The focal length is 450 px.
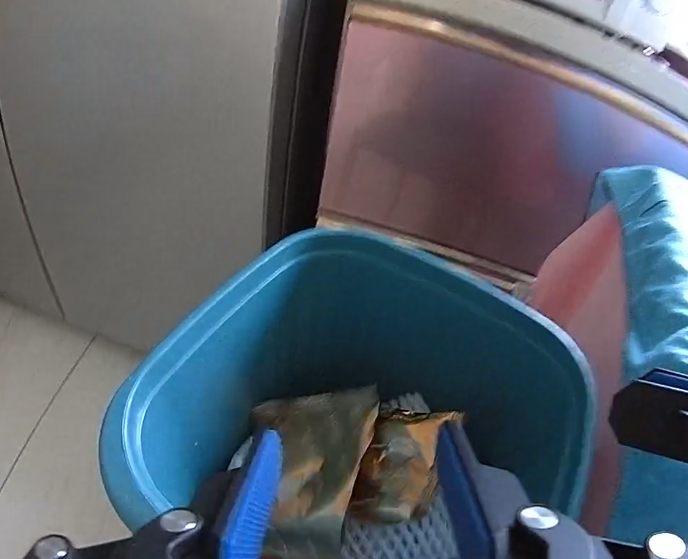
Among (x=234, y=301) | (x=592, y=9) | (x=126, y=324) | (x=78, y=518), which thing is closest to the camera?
(x=234, y=301)

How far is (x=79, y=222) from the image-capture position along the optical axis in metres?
0.679

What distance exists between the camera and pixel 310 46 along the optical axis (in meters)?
0.515

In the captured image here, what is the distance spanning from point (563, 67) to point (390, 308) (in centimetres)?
39.7

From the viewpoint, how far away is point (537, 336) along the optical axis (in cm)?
23.0

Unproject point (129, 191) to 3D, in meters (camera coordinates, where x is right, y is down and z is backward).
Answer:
(-0.320, -0.137, -0.606)

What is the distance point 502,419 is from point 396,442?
68mm

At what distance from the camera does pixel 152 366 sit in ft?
0.567

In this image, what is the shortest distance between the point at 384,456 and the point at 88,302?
0.812 metres

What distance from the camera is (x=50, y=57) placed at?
0.474 meters

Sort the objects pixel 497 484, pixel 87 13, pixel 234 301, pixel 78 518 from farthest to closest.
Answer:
pixel 78 518
pixel 87 13
pixel 234 301
pixel 497 484

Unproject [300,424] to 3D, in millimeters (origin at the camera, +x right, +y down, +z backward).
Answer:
(-28, 92, -272)

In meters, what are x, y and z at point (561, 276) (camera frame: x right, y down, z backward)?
(0.223, -0.007, -0.421)

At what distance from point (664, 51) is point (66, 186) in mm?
1042

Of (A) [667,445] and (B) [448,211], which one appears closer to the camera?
(A) [667,445]

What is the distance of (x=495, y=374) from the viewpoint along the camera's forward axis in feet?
0.820

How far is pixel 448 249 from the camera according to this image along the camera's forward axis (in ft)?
2.162

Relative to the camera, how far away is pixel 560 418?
0.209m

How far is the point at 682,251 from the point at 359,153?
448mm

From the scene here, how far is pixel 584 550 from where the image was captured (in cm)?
5.8

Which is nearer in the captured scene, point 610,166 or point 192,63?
point 192,63

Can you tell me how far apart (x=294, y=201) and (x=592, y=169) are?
16.94 inches
